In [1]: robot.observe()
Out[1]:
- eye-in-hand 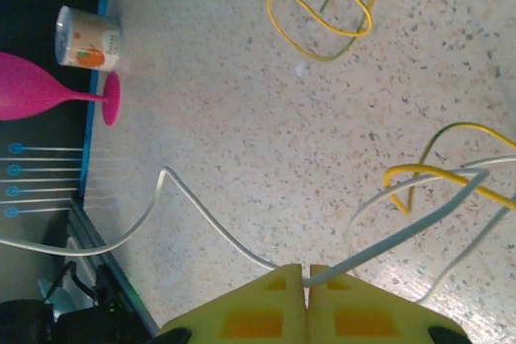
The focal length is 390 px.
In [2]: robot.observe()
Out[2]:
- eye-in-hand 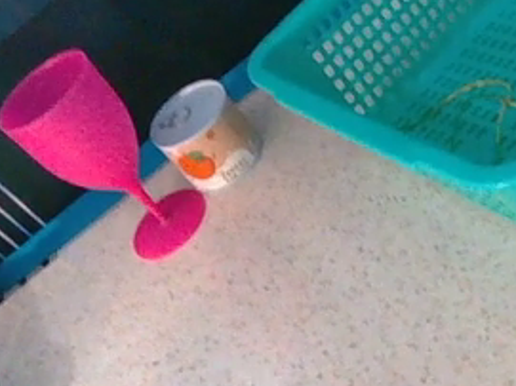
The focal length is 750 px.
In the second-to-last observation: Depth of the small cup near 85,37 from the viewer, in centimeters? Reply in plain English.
That's 47.4 centimetres.
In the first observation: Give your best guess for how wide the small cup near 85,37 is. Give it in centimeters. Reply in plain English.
My estimate is 9.0 centimetres.
